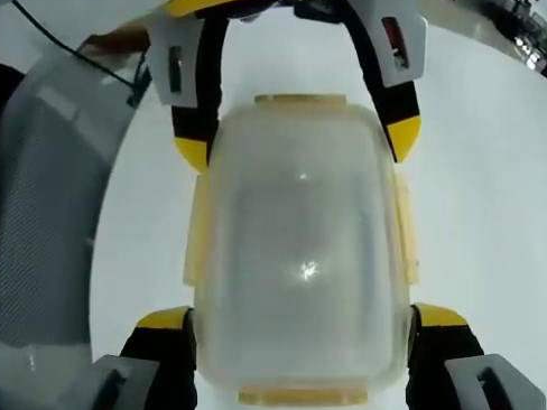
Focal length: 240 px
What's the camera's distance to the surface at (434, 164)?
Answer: 7.8 inches
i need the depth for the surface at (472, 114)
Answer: 8.6 inches
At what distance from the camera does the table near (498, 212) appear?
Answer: 6.7 inches
